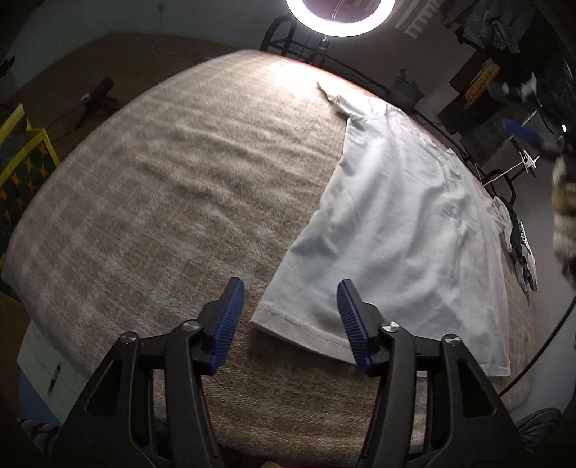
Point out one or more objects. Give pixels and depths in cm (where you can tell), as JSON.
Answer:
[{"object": "beige blanket", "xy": [162, 187], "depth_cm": 16.3}, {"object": "white sheet", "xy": [43, 371]}, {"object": "shirt", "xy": [396, 223], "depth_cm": 20.8}]

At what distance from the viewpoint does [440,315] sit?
16.9 cm

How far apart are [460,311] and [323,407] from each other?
0.179m

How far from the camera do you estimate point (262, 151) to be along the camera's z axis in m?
0.217

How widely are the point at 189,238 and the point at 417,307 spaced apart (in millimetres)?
199

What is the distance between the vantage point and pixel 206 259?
0.477 feet

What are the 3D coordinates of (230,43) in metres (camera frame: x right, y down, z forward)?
(-0.401, -1.274, 1.091)

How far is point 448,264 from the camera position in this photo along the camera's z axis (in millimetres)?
209

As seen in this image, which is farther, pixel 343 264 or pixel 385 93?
pixel 385 93

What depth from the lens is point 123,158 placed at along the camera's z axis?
0.548 ft

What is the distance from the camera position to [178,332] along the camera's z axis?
69 mm

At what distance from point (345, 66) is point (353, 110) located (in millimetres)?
793

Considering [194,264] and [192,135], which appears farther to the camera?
[192,135]

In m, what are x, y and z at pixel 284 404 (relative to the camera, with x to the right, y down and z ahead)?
(-0.003, 0.114, 0.110)

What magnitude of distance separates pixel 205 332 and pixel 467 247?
34.6cm

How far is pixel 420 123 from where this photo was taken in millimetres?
799

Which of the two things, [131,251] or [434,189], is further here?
[434,189]

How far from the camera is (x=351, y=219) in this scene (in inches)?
7.62
